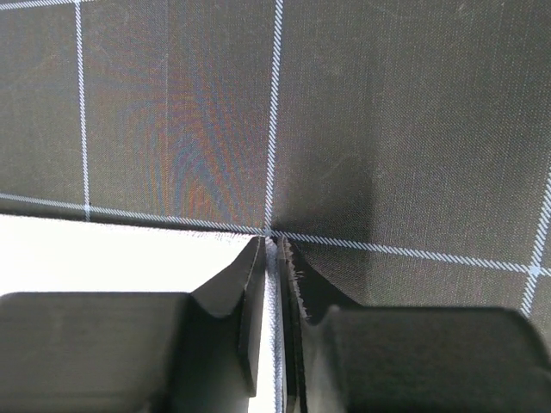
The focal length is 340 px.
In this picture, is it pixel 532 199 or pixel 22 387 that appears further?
pixel 532 199

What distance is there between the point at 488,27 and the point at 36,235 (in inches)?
9.53

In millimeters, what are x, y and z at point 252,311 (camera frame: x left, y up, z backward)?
(6, -27, -86)

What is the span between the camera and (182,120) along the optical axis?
0.16 meters

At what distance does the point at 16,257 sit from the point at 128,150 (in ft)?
0.35

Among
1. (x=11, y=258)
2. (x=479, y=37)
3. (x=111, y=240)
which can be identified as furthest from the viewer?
(x=11, y=258)

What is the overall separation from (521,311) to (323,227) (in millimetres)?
81

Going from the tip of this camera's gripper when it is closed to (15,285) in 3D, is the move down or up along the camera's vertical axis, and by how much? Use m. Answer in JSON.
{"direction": "down", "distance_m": 0.032}

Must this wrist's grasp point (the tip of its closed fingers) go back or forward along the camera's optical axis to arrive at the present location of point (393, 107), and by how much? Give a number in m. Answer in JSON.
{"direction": "back", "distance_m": 0.020}

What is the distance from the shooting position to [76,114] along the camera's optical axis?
181 mm

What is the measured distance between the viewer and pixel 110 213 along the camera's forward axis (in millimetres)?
184

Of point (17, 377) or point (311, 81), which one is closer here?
point (17, 377)

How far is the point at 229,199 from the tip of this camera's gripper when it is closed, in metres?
0.03

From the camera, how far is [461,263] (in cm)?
13.0

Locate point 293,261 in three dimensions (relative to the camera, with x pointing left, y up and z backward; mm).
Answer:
(-5, -18, -111)

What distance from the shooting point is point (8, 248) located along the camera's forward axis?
8.09 inches

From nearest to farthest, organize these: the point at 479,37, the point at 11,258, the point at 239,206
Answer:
the point at 479,37, the point at 239,206, the point at 11,258

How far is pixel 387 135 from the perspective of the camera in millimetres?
131

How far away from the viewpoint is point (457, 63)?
120mm

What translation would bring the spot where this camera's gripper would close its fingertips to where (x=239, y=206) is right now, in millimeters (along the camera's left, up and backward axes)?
(14, 18, -8)

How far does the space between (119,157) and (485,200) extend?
0.558 ft

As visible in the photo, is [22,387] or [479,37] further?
[479,37]

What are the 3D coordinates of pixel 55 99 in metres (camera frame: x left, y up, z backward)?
(0.122, 0.059, -0.184)

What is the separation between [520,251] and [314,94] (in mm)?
98

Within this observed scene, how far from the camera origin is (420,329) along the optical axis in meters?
0.03

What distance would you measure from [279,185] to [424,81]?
0.229 feet

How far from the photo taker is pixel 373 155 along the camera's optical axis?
0.13m
